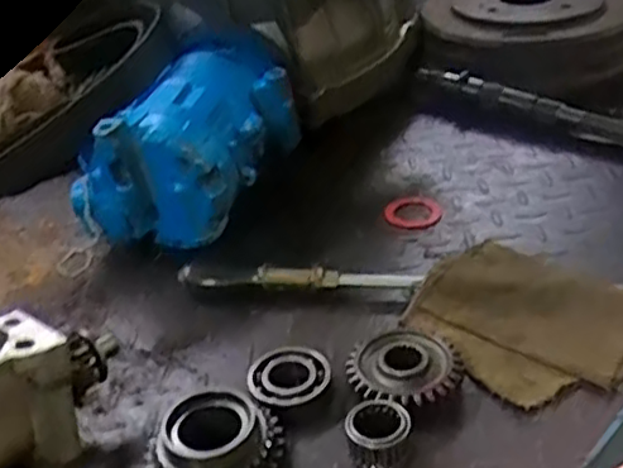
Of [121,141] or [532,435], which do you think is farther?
[121,141]

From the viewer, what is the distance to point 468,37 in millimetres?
833

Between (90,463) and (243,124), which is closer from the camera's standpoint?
(90,463)

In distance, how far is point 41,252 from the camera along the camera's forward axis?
2.010 ft

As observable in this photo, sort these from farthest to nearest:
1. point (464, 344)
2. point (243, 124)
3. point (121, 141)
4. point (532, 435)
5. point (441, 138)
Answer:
point (441, 138), point (243, 124), point (121, 141), point (464, 344), point (532, 435)

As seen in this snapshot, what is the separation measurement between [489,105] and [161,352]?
434 mm

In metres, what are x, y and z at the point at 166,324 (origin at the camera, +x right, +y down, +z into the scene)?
(-0.103, 0.064, 0.536)

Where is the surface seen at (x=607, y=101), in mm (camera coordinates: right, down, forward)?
(292, -131, 750)

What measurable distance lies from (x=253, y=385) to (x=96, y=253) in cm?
22.3

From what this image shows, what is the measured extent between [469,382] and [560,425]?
0.059m

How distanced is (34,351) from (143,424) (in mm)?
112

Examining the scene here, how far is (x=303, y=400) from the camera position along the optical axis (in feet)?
1.453

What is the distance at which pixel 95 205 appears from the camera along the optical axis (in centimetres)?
58.5

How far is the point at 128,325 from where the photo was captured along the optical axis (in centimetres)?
53.6

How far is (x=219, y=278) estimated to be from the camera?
556 millimetres

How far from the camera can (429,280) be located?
525 mm

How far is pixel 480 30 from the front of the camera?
830 millimetres

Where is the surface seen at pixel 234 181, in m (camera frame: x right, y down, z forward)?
(-0.059, -0.040, 0.583)

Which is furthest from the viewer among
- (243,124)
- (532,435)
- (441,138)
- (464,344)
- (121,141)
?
(441,138)

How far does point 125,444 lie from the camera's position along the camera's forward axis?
44.1cm

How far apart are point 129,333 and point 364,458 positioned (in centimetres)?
20.5

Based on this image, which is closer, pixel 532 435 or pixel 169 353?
pixel 532 435

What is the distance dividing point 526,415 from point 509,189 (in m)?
0.269
